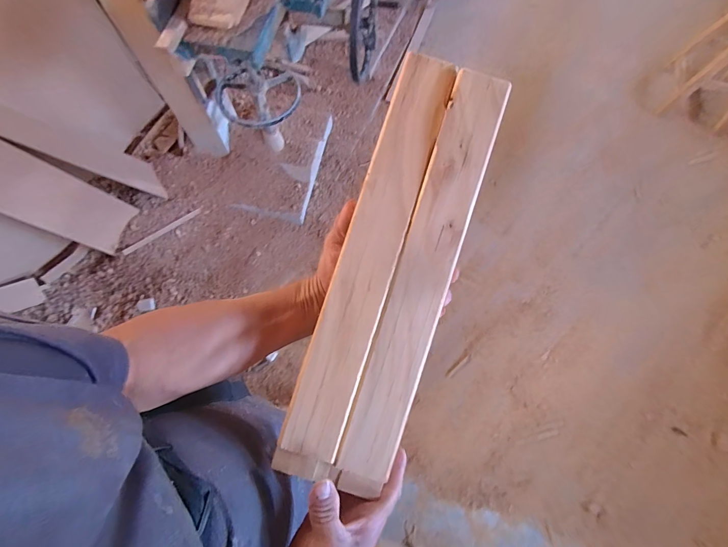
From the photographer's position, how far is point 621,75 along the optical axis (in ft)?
6.522

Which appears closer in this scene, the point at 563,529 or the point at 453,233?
the point at 453,233

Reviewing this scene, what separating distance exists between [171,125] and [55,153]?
0.576 m

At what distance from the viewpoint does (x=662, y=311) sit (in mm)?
1414

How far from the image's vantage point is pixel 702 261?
1.529 meters

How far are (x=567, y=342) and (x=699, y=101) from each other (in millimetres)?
1540

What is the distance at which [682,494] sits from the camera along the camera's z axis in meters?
1.196

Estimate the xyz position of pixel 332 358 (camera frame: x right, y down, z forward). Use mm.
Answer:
(-31, 84, 333)

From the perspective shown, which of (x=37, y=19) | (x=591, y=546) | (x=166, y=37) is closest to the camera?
(x=166, y=37)

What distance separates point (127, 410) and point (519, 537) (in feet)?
4.386

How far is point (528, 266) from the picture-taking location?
1.529m

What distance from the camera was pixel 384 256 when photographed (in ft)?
1.125

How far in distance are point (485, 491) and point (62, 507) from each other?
1.356m

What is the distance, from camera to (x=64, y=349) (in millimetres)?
264

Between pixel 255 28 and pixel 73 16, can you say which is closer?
pixel 255 28

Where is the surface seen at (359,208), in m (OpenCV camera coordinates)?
(-0.004, -0.066, 0.347)

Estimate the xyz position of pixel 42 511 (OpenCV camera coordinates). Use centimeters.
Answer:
(-16.9, 12.5, 17.7)

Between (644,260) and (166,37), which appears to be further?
(644,260)

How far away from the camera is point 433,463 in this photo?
124.7cm

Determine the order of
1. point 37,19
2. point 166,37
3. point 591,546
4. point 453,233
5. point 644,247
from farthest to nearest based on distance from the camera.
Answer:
1. point 644,247
2. point 37,19
3. point 591,546
4. point 166,37
5. point 453,233

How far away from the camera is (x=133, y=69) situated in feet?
5.082

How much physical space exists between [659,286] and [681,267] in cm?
17.1

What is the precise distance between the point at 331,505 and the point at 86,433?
0.205 meters
